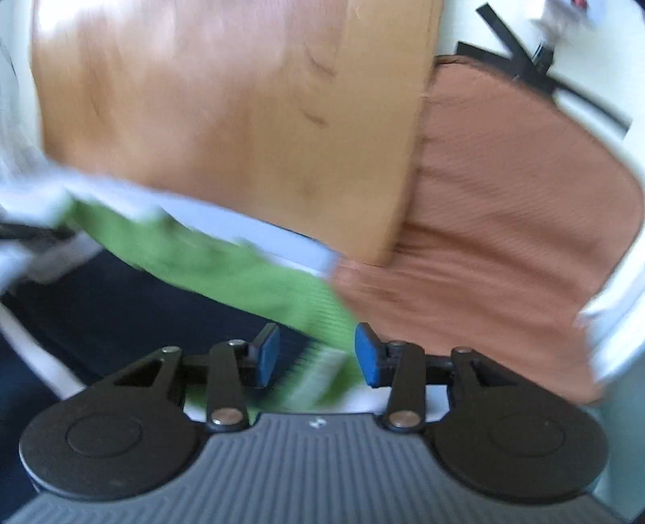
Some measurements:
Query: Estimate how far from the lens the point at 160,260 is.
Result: Seen from the camera, the point at 160,260 lies at a depth of 292mm.
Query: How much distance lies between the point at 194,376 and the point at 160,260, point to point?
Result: The distance of the point at 194,376 from the point at 160,260 is about 250mm.
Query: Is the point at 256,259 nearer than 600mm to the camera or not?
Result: yes
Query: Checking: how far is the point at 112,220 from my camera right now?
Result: The point at 112,220 appears at a camera distance of 324mm.
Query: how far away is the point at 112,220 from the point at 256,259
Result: The Euclidean distance from the point at 256,259 to the point at 112,220 measures 209mm.
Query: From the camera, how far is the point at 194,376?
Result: The point at 194,376 is at a depth of 82mm.
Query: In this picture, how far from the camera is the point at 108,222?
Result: From the viewpoint of this photo, the point at 108,222 is 320mm away.
